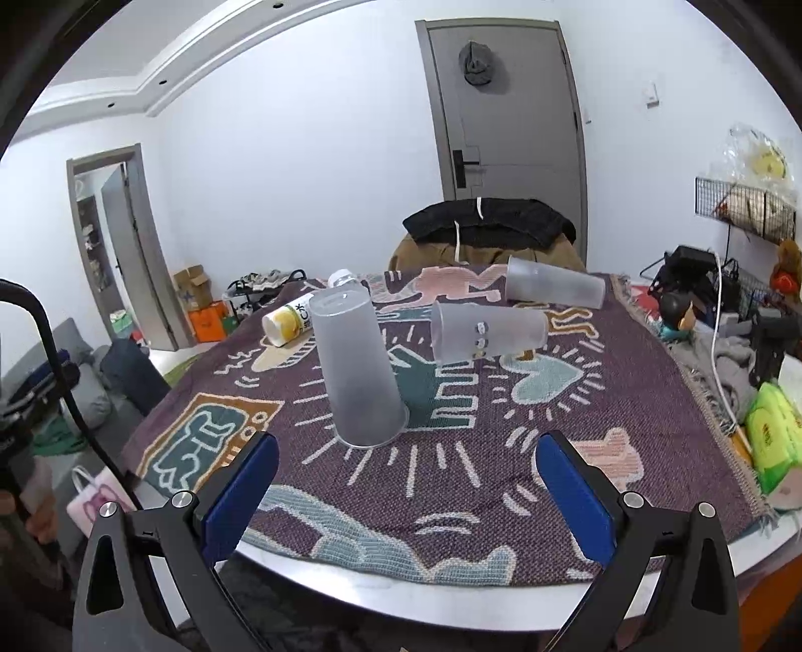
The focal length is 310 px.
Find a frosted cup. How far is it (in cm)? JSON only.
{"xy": [369, 411], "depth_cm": 29.6}
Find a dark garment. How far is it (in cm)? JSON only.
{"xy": [514, 222], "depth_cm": 75.6}
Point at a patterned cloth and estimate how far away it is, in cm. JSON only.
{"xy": [452, 503], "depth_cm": 23.8}
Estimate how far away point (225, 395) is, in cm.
42.0
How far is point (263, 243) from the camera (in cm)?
206.5
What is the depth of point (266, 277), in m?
1.996
